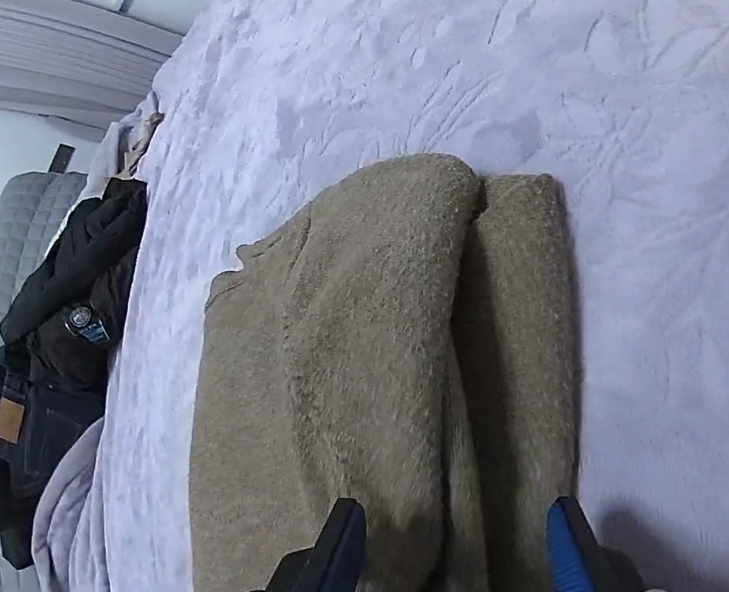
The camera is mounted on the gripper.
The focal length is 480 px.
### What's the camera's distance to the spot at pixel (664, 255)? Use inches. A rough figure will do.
5

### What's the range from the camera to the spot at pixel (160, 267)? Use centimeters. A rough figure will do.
60

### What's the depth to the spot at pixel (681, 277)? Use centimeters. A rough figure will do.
11

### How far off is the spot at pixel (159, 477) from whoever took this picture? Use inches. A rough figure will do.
19

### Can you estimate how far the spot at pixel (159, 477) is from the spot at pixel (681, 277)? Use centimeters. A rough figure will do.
52

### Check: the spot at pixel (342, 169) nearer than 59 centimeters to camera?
yes

